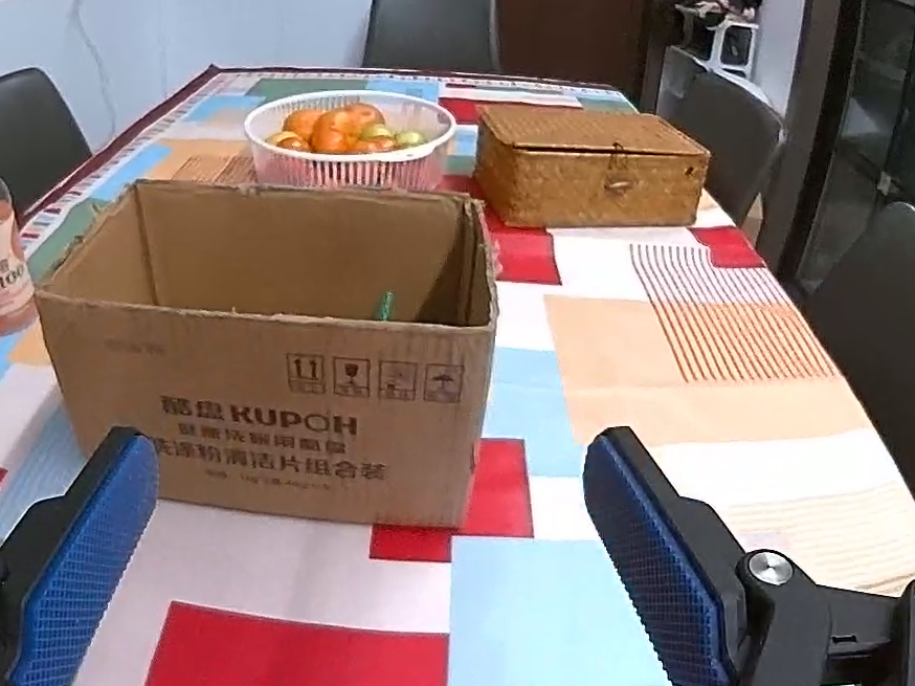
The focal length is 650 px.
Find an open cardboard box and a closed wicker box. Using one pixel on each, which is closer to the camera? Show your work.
Open cardboard box: at (273, 371), depth ≈ 29.7 cm
Closed wicker box: at (593, 167), depth ≈ 66.0 cm
Depths: 29.7 < 66.0
Closer: open cardboard box
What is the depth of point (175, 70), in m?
2.177
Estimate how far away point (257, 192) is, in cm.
41.1
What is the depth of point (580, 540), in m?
0.343
